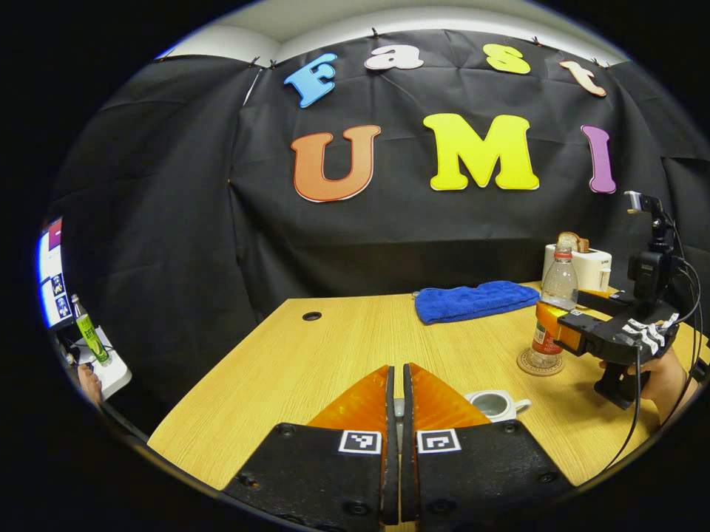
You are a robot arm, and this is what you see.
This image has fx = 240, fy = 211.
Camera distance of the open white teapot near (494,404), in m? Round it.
0.18
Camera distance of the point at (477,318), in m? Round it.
0.48
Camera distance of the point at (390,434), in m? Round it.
0.07
